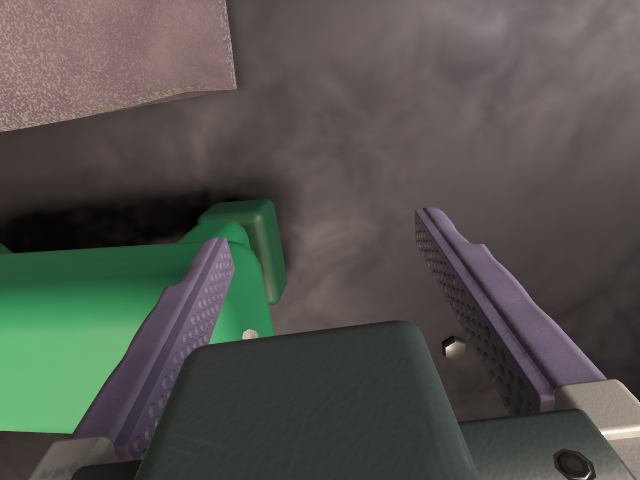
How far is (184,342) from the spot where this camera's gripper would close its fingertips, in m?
0.08

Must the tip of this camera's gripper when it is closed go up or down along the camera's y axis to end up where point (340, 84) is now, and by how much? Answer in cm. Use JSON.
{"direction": "up", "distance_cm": 13.0}

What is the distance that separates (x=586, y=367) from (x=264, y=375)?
0.227ft

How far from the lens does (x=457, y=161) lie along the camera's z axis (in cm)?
34.6

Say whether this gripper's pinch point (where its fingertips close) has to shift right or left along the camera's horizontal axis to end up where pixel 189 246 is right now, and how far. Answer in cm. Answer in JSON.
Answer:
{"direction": "left", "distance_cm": 8.0}

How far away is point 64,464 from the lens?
0.235ft

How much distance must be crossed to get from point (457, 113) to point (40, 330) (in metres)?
0.33

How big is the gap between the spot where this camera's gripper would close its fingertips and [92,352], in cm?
13.5

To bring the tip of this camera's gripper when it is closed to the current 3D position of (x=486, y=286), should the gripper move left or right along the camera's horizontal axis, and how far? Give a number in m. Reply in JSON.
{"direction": "right", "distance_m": 0.045}

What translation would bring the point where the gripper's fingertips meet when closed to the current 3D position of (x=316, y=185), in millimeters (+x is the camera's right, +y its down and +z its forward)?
(-4, -50, 185)

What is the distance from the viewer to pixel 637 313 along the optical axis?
0.41 metres

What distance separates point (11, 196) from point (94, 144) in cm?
9.8

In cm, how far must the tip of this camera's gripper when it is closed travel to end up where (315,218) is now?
19.8

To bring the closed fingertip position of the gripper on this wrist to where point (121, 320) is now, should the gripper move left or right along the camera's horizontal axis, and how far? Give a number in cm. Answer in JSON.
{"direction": "left", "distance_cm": 9.9}

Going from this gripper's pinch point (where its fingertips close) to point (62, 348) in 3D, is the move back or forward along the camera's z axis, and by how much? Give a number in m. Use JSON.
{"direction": "forward", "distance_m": 0.032}

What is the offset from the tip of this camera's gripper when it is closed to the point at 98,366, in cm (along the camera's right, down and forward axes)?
(-11.7, 6.6, 3.3)

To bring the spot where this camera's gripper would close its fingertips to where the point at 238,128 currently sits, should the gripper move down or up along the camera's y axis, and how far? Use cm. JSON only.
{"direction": "up", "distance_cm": 9.7}

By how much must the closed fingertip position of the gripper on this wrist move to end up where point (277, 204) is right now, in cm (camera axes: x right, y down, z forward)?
(-4.1, -3.3, 19.1)

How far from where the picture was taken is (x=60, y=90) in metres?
0.30

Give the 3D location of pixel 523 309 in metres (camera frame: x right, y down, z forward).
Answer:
(0.051, 0.017, 0.096)
